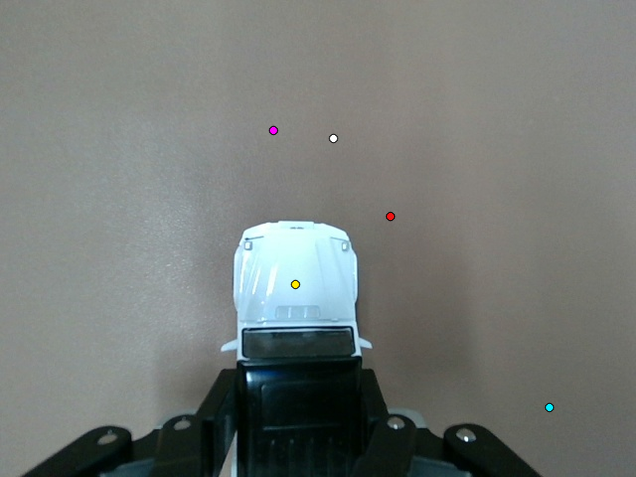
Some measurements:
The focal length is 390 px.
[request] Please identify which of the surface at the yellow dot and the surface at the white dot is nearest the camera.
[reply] It looks like the surface at the yellow dot is nearer.
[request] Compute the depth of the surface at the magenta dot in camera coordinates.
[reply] 18.6 centimeters from the camera.
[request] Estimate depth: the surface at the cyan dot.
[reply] The camera is 19.2 centimeters from the surface at the cyan dot.
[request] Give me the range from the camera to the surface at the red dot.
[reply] I'd say 19.0 centimeters.
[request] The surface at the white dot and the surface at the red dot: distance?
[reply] About 4.8 centimeters, straight-line.
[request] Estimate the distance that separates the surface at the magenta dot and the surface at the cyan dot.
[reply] The distance is about 19.5 centimeters.
